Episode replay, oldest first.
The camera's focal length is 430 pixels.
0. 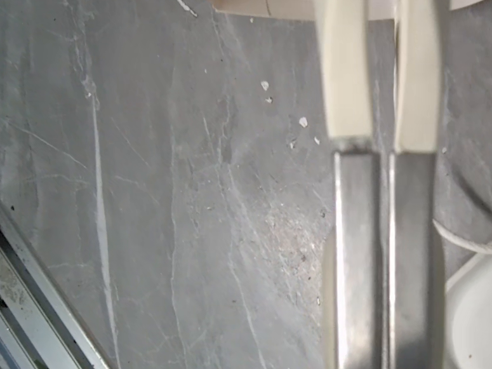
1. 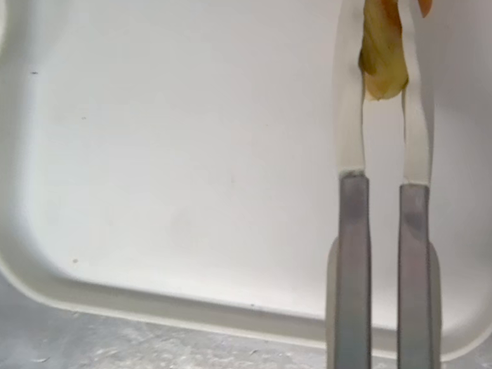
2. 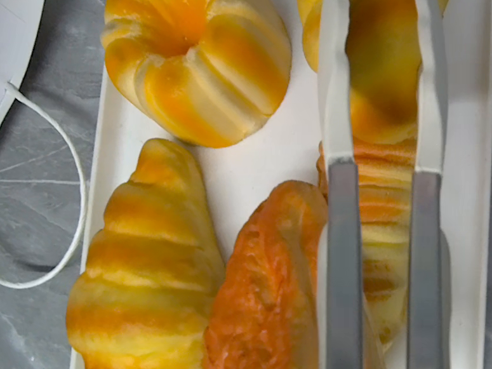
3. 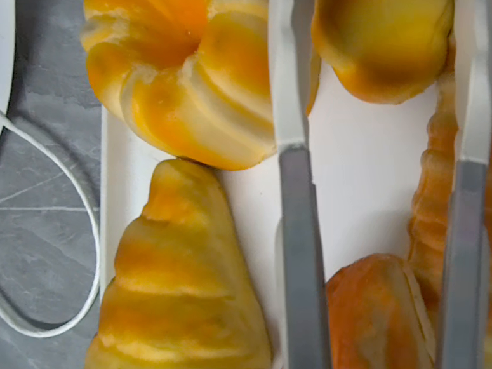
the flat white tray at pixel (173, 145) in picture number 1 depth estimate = 206 millimeters
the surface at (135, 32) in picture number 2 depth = 248 millimeters
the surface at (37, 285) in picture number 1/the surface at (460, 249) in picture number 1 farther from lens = the surface at (37, 285) in picture number 1
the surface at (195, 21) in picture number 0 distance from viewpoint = 254 millimeters
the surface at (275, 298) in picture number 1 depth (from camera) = 192 millimeters
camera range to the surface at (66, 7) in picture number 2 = 340 millimeters
